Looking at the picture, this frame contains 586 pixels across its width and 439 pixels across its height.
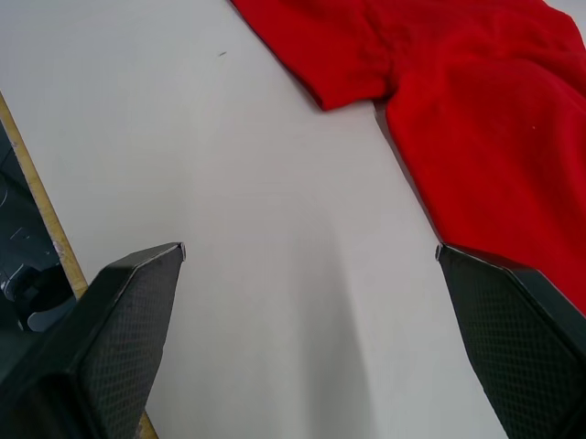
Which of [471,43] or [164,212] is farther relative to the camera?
[471,43]

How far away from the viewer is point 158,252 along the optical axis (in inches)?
3.65

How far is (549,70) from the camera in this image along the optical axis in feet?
0.83

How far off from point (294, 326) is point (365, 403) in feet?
0.13

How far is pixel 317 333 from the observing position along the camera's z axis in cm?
14.7

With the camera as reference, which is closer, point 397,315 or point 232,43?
point 397,315

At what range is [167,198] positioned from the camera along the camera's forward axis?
0.559ft

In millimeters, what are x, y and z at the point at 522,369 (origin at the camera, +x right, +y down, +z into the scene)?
(43, 28, 66)

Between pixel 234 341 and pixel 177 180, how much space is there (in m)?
0.08

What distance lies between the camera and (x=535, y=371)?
0.06 metres

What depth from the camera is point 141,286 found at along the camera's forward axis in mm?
72

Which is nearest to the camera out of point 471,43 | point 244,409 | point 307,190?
point 244,409

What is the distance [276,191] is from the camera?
7.10 inches

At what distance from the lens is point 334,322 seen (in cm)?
14.9

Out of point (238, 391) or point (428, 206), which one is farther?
point (428, 206)

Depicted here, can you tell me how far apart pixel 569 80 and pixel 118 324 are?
313 millimetres

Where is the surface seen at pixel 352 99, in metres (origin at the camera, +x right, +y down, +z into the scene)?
(0.036, -0.071, 0.216)

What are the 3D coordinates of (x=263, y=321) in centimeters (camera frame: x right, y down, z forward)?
(-1.2, 4.3, 14.6)

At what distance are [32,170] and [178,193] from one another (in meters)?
0.07

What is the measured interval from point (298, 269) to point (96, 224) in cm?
9.3

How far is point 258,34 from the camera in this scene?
0.24m

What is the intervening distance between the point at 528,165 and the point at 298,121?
0.453 feet

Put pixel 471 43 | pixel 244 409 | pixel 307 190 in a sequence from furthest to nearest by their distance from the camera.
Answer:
pixel 471 43
pixel 307 190
pixel 244 409
